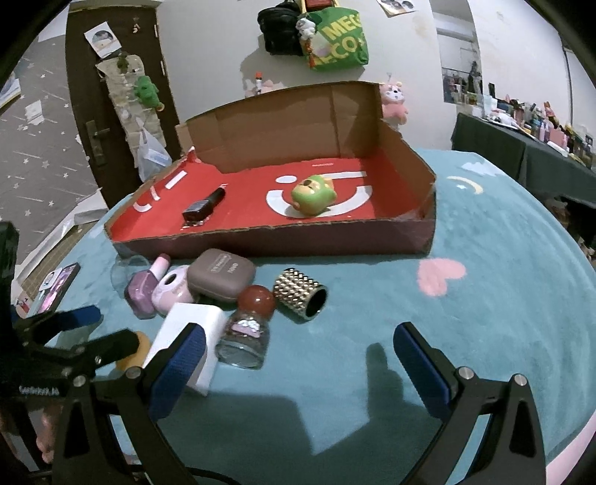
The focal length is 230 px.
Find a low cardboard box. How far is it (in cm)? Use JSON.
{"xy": [257, 145], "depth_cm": 37.7}
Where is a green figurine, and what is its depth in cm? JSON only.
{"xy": [313, 194], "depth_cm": 22.0}
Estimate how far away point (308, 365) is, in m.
0.125
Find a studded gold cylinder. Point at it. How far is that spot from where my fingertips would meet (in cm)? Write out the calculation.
Where the fingertips would meet: pixel (300, 321), depth ≈ 12.9 cm
Studded gold cylinder: pixel (298, 292), depth ≈ 14.2 cm
Forward = object depth - fingertip depth = 14.2 - 12.9 = 1.3 cm
Right of the fingertips ≈ -0.1 cm
Down from the fingertips ≈ -1.6 cm
Total distance = sqrt(forward^2 + right^2 + down^2) = sqrt(1.3^2 + (-0.1)^2 + (-1.6)^2) = 2.1 cm
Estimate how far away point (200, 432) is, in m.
0.096
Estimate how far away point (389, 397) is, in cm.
10.1
